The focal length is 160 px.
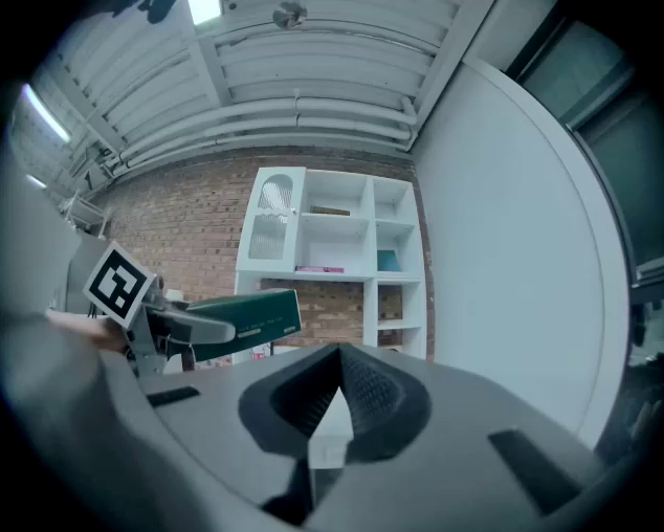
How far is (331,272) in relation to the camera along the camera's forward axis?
78.2 centimetres

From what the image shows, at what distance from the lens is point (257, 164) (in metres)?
1.261

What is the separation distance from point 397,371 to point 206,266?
140.7 centimetres

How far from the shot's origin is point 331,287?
1072mm

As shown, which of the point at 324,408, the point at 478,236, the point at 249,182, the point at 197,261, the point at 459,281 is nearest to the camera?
the point at 324,408

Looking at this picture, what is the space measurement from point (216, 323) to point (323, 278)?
0.722 metres

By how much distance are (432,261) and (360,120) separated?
1359 millimetres

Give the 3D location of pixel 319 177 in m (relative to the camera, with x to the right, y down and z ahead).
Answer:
(-0.079, -0.569, 0.936)

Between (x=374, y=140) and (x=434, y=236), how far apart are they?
101.7 centimetres

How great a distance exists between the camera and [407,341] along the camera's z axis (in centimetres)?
87.9

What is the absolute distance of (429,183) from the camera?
1157 mm

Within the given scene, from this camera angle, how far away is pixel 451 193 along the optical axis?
90.9 centimetres

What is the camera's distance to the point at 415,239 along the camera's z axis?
85.9 cm

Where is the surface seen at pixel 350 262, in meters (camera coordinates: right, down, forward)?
(0.122, -0.024, 1.045)

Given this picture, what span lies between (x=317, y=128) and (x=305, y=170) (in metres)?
0.738

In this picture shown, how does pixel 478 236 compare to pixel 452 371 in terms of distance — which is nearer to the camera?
pixel 452 371

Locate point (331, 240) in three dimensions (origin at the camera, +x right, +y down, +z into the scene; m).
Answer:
(-0.004, -0.175, 1.066)

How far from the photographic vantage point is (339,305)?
3.455ft

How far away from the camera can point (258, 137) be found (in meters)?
1.166

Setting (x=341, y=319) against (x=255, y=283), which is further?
(x=341, y=319)

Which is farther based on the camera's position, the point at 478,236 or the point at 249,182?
the point at 249,182

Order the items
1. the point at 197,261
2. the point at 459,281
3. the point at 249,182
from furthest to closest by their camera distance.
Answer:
the point at 249,182 → the point at 197,261 → the point at 459,281

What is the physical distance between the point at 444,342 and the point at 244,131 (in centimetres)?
250.5
